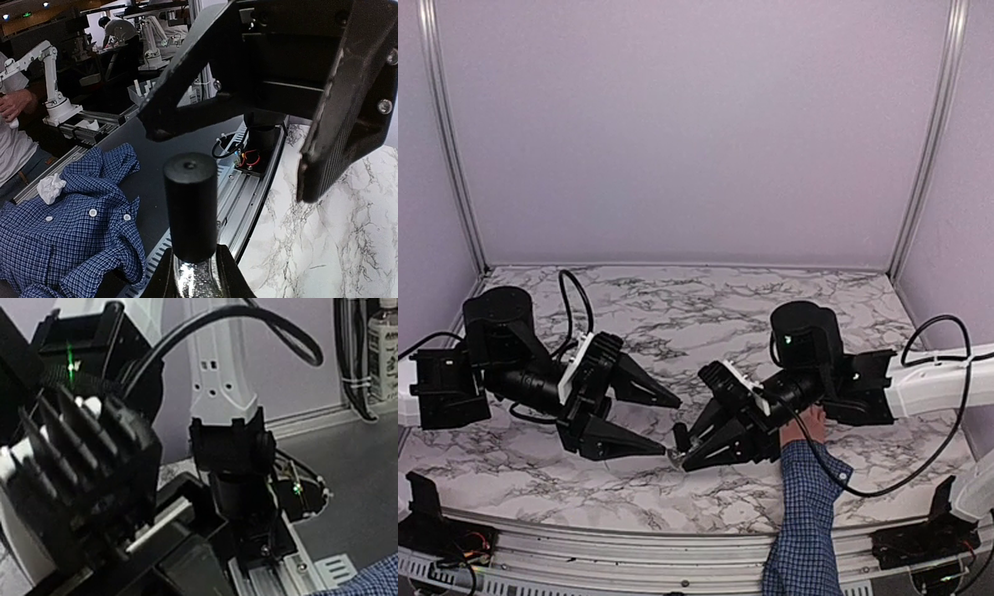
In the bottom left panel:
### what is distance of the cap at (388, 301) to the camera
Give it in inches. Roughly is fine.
27

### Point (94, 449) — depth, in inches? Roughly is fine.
4

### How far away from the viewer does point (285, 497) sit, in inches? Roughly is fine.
24

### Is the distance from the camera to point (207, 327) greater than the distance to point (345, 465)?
Nope

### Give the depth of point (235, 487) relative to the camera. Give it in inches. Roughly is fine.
21

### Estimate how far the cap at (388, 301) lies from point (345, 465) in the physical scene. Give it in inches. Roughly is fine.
12

